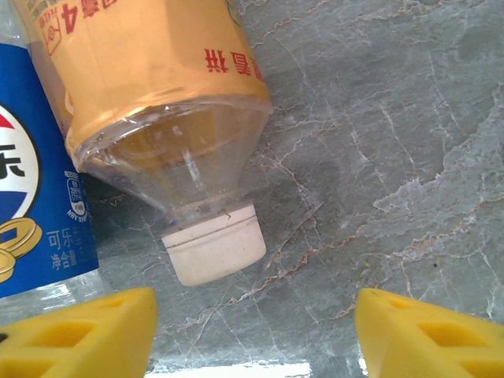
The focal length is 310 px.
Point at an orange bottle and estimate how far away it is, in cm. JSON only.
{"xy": [150, 71], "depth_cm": 7.0}
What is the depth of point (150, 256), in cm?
13.7
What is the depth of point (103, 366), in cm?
6.4
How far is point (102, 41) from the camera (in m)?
0.07
